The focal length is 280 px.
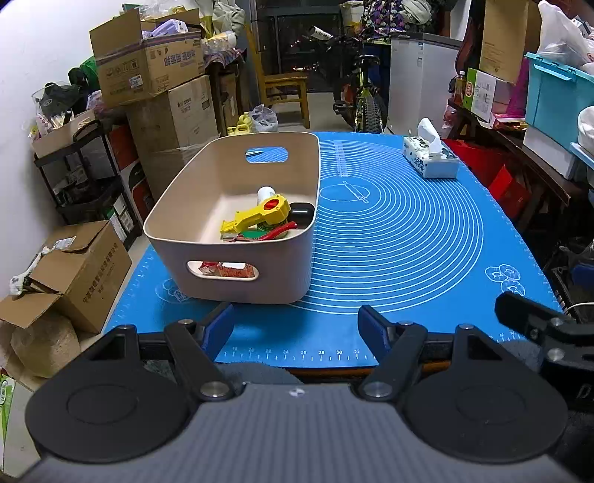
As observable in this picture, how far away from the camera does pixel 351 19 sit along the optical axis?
206.3 cm

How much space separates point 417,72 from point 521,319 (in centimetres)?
177.6

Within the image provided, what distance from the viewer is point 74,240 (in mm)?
848

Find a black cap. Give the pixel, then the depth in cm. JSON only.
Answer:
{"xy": [302, 213], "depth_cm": 45.3}

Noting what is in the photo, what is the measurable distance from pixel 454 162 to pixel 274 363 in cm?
56.1

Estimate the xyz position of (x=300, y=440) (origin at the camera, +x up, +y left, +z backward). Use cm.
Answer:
(-3.8, 0.0, -4.4)

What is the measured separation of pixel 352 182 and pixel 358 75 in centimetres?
136.2

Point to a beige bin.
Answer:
[230, 238]

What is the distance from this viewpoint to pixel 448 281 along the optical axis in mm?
359

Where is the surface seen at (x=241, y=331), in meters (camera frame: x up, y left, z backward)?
(-0.109, 0.070, -0.324)

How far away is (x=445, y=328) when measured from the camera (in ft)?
0.996

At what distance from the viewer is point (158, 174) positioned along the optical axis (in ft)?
3.816

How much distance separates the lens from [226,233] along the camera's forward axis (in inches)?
17.69

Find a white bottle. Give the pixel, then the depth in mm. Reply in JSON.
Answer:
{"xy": [266, 193], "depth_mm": 480}

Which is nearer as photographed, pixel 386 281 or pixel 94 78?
pixel 386 281

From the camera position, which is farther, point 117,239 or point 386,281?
point 117,239

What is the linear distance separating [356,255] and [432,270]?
0.118 meters

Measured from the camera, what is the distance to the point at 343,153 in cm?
68.7

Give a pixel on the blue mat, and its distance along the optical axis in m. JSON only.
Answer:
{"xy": [401, 238], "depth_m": 0.434}

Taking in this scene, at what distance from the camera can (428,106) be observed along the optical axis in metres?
1.431

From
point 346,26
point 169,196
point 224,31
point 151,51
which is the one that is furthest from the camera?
point 346,26
